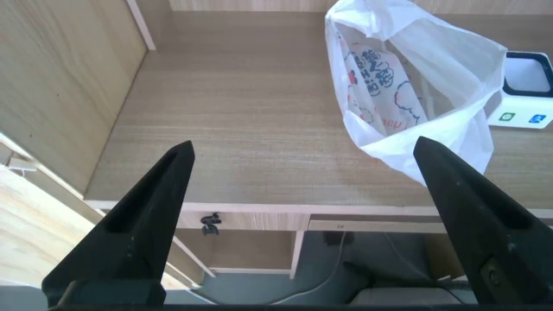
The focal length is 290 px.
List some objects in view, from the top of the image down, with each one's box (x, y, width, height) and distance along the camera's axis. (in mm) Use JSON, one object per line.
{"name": "white plastic bag", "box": [326, 0, 180, 184], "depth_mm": 458}
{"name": "black cable clip", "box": [200, 213, 22, 23], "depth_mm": 419}

